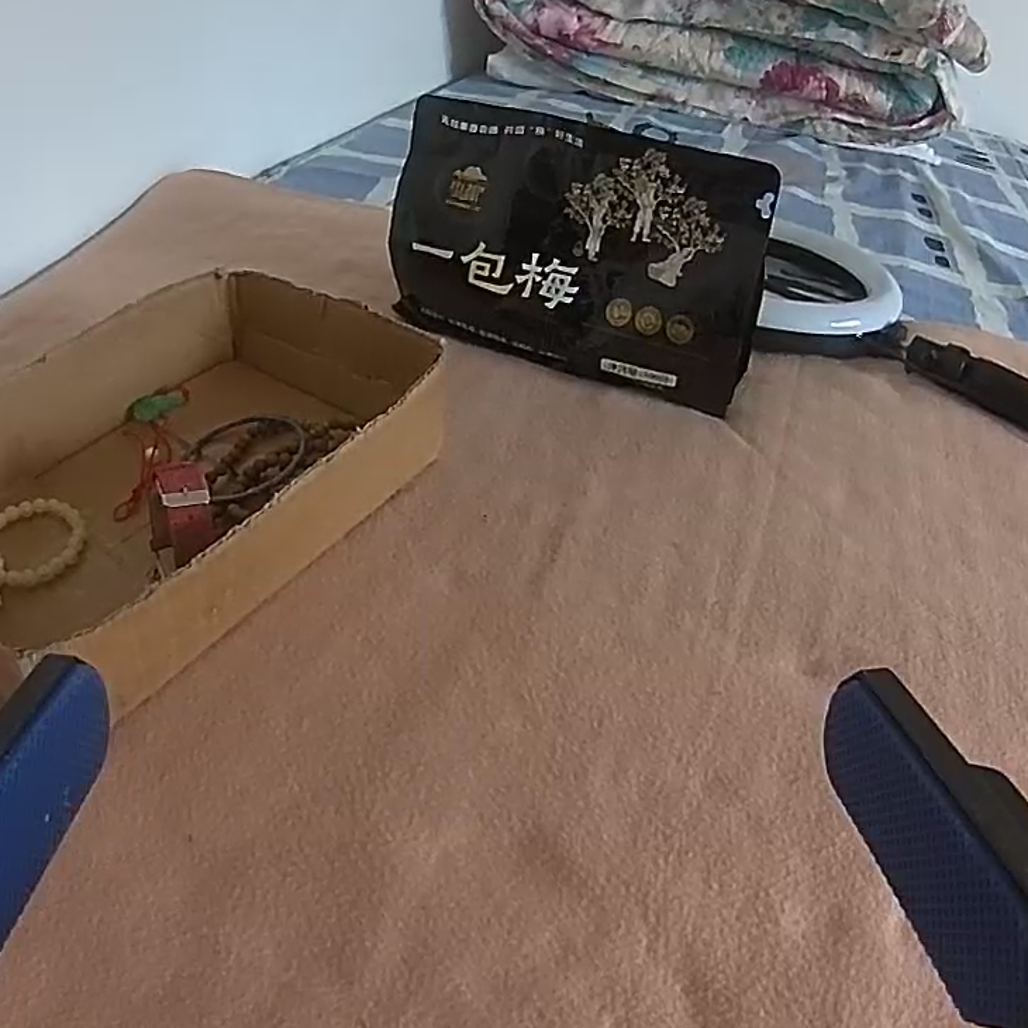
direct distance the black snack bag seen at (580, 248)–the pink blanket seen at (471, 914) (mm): 379
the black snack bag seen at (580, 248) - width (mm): 149
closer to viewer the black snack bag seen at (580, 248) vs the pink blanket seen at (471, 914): pink blanket
